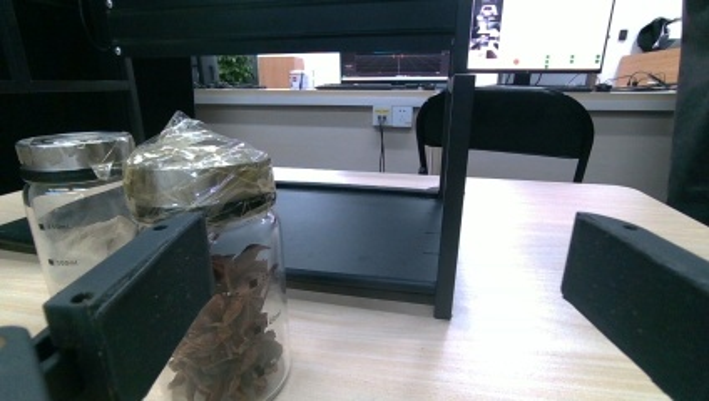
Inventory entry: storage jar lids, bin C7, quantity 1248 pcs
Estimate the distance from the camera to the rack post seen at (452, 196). 22.4 cm
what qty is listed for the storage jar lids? The listed quantity is 1248 pcs.
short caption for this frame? Open gripper near glass jars on a table
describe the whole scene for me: Two glass jars with metallic lids stand at the left of a pale wood-look table, beside a black frame or shelf, with open dark gripper jaws in the foreground. The nearer jar holds brown, dried-looking pieces and has clear plastic over its lid. Behind the table are a black chair and a desk with monitors.
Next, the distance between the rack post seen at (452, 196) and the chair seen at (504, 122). 91.3 cm
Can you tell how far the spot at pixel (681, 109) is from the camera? 122.8 cm
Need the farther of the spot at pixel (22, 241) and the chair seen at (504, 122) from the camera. The chair seen at (504, 122)
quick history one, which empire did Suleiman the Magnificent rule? Suleiman the Magnificent ruled the Ottoman Empire.
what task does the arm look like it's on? Possibly reaching for a glass jar
